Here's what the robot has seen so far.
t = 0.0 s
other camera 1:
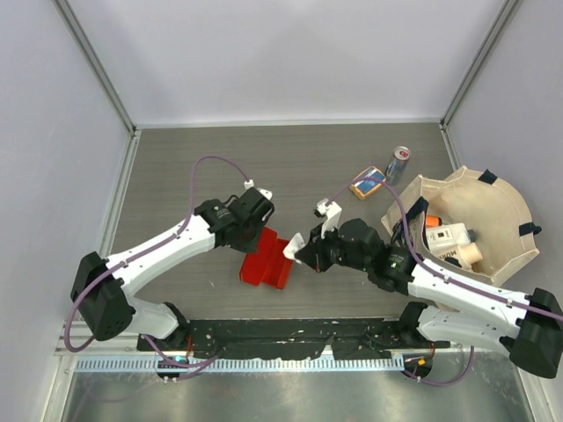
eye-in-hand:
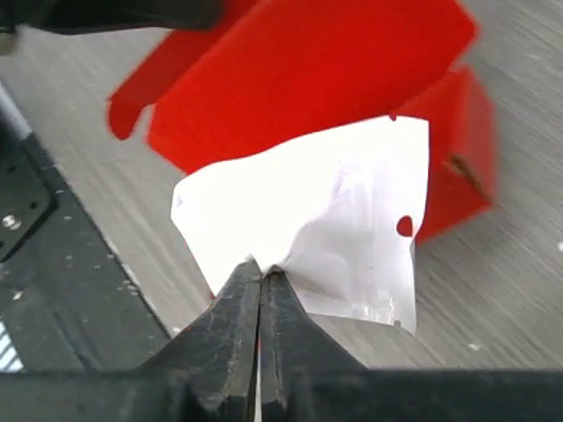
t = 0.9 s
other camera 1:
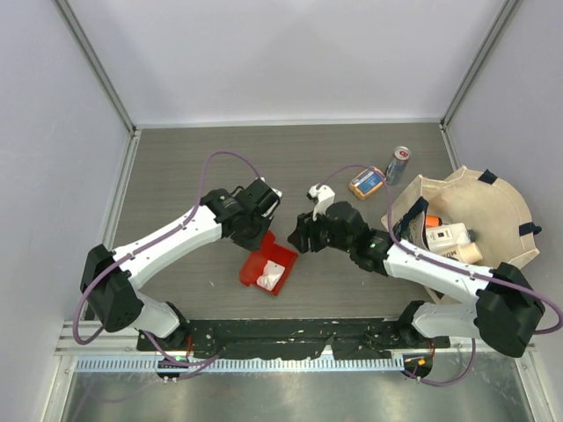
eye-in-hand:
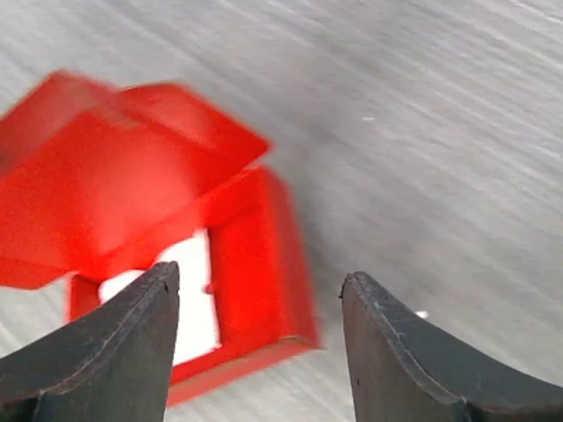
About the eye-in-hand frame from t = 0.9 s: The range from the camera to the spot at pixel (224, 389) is 27.9 cm.
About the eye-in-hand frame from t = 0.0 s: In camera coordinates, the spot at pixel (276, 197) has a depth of 13.7 cm.
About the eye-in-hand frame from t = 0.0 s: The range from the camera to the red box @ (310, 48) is 23.9 cm.
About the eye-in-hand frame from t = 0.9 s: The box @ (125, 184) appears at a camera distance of 22.2 cm.
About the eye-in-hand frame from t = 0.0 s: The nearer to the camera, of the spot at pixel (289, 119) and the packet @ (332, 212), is the packet @ (332, 212).
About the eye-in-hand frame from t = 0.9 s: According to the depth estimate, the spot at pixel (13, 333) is 32.8 cm from the camera.
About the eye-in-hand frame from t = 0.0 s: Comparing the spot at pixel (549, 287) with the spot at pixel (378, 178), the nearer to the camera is the spot at pixel (378, 178).
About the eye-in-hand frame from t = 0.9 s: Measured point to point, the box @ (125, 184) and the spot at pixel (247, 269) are 6.6 cm apart.
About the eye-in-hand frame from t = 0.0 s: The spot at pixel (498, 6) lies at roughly 29.3 cm from the camera.
